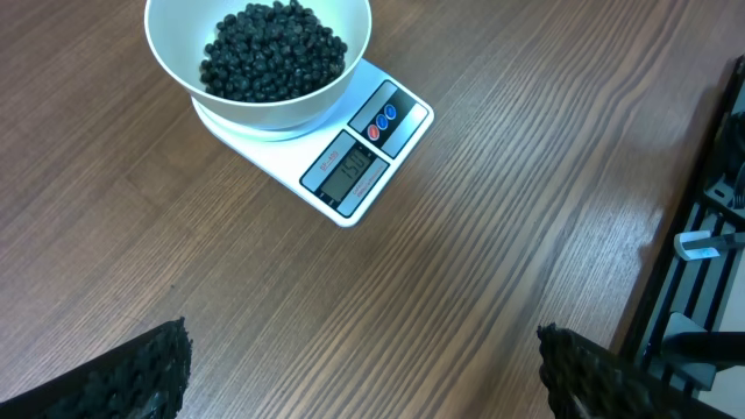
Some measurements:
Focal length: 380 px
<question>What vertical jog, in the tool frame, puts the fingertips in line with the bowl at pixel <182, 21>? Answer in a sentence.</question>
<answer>Seen from the wrist camera, the bowl sits off the gripper axis vertically, at 7.7 centimeters up.</answer>
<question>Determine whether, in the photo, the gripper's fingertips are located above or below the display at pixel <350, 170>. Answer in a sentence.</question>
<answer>In the photo, the gripper's fingertips are below the display at pixel <350, 170>.</answer>
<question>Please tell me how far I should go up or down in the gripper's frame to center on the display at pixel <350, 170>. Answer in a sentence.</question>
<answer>The gripper's vertical error to the display at pixel <350, 170>, expressed in its own frame, is 4.5 centimeters down.</answer>
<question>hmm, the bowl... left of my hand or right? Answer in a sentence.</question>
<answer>Relative to my fingers, the bowl is on my left.</answer>
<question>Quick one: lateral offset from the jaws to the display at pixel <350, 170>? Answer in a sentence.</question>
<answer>The horizontal offset in the image from the tool tip to the display at pixel <350, 170> is 2.1 centimeters to the left.</answer>
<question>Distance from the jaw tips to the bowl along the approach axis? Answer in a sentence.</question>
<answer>Looking down the gripper's axis, the fingertips are behind the bowl by 27.3 centimeters.</answer>
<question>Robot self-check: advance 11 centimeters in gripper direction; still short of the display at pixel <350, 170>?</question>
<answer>yes</answer>
